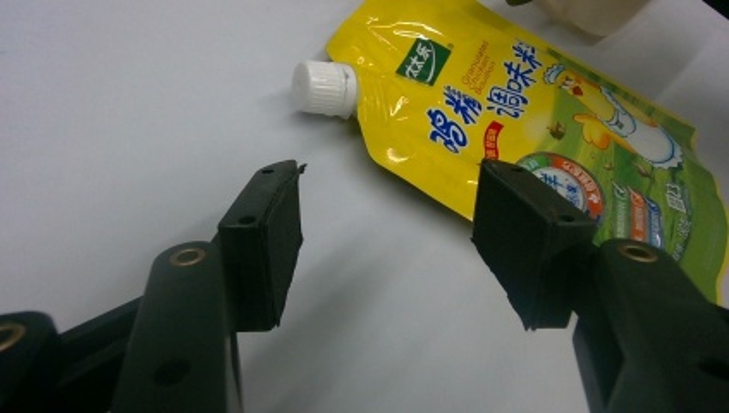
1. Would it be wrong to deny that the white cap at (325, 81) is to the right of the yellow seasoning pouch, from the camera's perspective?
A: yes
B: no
B
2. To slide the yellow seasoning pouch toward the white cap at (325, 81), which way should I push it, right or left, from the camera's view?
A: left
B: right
A
